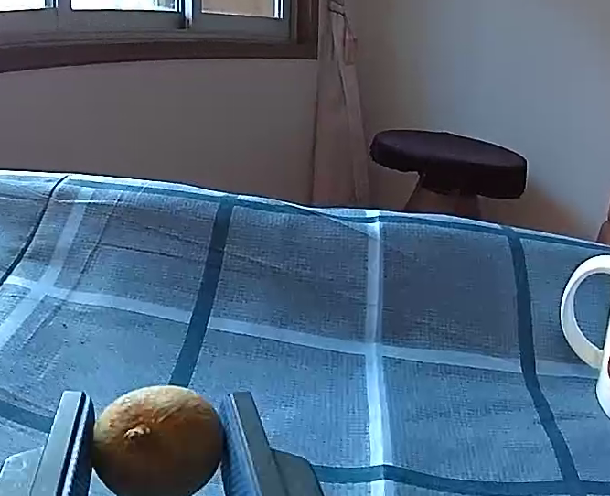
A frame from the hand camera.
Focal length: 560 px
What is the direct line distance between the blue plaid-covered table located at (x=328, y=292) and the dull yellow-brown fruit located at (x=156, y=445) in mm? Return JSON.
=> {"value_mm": 258}
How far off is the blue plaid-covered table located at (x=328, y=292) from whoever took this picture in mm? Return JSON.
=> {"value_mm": 351}
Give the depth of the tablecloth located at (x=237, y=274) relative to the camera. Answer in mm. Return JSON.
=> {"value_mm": 354}
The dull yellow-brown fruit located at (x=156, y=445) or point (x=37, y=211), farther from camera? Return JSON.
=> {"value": "point (x=37, y=211)"}
